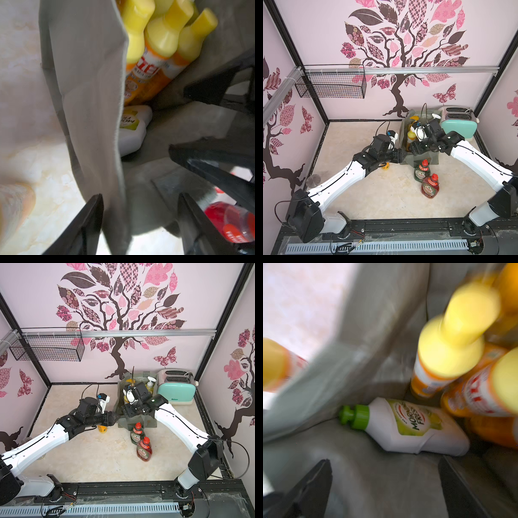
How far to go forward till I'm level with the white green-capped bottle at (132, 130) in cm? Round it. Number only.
12

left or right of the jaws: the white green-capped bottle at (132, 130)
left

